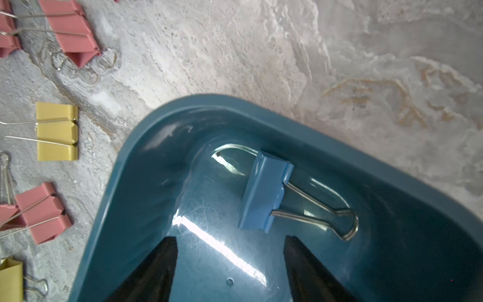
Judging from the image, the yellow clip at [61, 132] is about 5 centimeters long.
